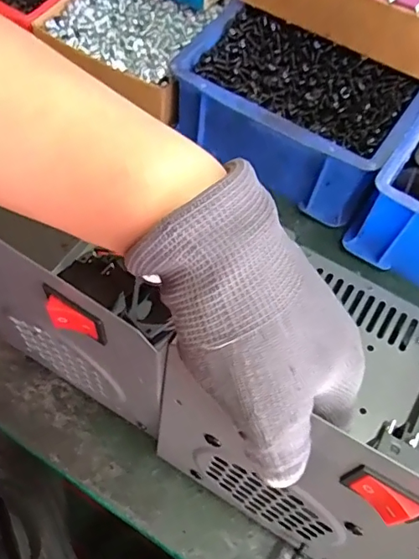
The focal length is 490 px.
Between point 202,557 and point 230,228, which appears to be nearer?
point 230,228

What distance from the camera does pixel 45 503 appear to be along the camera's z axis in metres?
0.517

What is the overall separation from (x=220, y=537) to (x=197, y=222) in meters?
0.264

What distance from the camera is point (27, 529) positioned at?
44.6cm

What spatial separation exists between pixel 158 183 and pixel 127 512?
26.4 cm

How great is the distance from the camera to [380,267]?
46.5 cm

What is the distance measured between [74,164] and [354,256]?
358 millimetres

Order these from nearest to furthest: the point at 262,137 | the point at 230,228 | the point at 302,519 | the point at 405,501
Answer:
the point at 230,228 → the point at 405,501 → the point at 302,519 → the point at 262,137

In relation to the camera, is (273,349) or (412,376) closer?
(273,349)

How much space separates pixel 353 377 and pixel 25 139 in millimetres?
147

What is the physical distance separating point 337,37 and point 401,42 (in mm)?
58

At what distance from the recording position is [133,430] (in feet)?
1.182

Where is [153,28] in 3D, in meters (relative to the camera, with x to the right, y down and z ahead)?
(-0.061, -0.254, 0.553)

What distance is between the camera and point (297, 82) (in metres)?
0.512

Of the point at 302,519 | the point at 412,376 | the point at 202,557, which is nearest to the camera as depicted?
the point at 302,519

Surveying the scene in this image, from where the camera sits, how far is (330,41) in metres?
0.512

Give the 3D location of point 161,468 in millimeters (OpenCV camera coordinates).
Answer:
(-36, 142, 347)

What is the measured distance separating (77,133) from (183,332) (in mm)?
72

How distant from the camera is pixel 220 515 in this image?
0.336 meters

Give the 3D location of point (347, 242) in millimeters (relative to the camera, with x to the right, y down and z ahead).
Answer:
(124, -29, 474)

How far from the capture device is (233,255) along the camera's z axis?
0.526 feet

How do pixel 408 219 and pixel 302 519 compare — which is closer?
pixel 302 519

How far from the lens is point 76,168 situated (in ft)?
0.537
